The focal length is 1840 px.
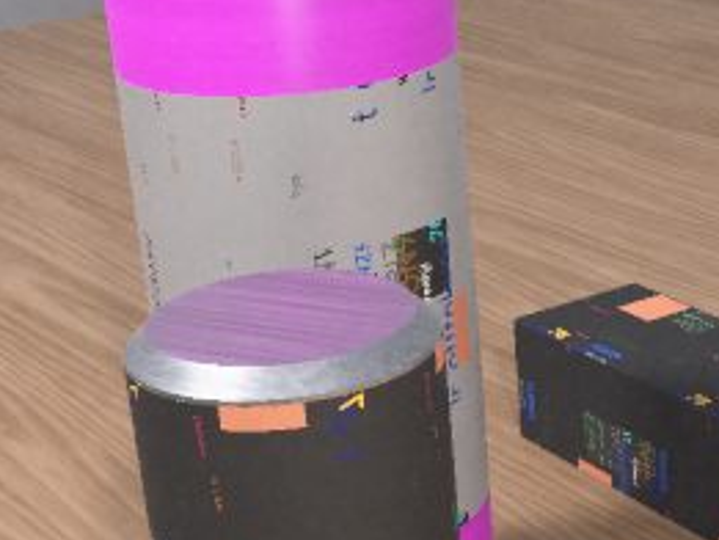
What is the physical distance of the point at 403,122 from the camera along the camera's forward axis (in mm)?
396

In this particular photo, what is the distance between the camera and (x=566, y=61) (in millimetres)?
1038

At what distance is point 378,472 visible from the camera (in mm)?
295

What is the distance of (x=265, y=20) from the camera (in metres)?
0.381

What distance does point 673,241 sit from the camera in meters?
0.737

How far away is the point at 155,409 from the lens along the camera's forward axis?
297mm

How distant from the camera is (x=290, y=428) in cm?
28.8
